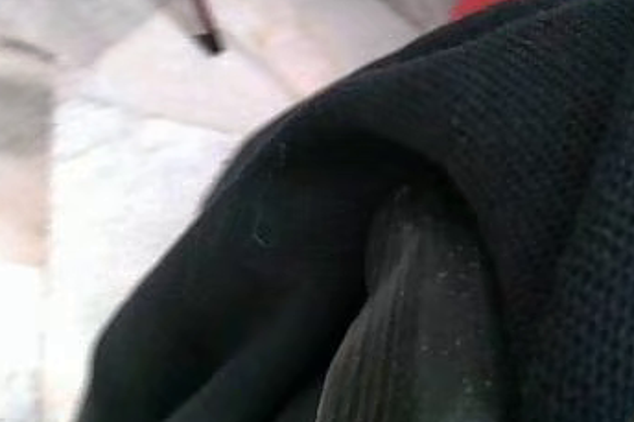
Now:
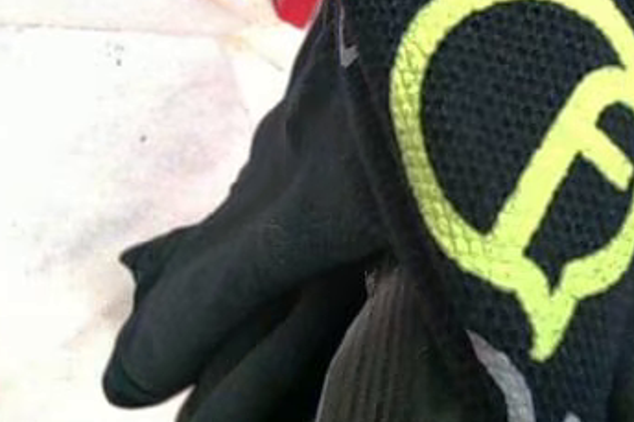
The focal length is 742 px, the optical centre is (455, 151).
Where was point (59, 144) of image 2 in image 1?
[154, 231]
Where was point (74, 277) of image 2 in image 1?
hidden
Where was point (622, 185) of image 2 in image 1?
moved
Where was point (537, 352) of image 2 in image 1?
moved
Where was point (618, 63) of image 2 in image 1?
moved
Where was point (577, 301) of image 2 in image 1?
moved
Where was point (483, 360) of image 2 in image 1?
moved
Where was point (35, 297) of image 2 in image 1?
hidden
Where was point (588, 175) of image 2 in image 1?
moved
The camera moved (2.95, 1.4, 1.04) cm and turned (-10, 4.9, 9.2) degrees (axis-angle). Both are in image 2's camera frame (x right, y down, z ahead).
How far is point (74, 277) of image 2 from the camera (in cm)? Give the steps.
Same point in image 1: hidden, so can't triangulate
Estimated depth ~ 77.6 cm
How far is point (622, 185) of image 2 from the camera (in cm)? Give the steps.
Same point in image 1: it moved, so can't triangulate
Estimated depth ~ 5.9 cm
